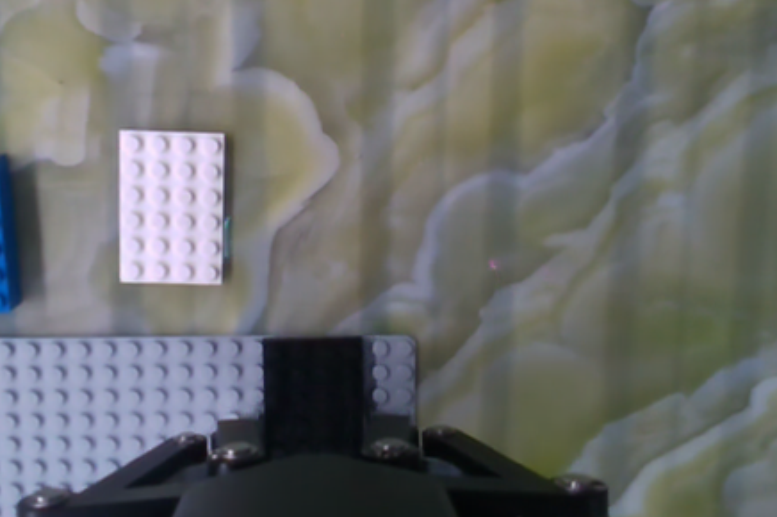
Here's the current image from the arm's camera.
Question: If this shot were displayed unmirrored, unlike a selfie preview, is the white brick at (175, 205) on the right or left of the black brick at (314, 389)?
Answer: left

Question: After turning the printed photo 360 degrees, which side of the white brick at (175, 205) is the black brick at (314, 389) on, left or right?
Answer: right

